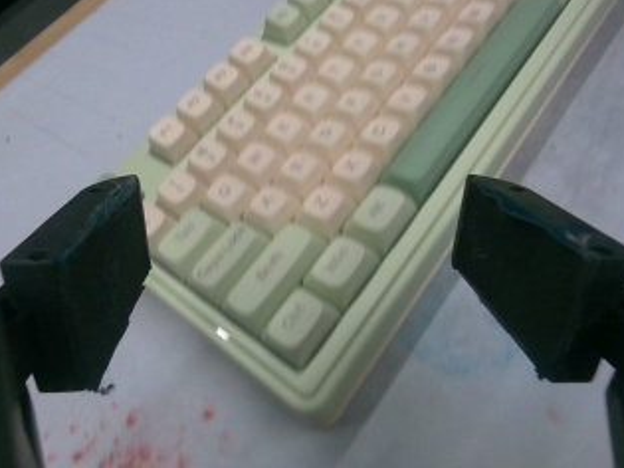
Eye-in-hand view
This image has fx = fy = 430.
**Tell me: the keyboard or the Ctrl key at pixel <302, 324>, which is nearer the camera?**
Comparing the keyboard and the Ctrl key at pixel <302, 324>, the smaller distance from the camera belongs to the Ctrl key.

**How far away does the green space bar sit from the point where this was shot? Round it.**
From the viewpoint of this photo, the green space bar is 16 cm away.

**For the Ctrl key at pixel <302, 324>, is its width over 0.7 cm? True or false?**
true

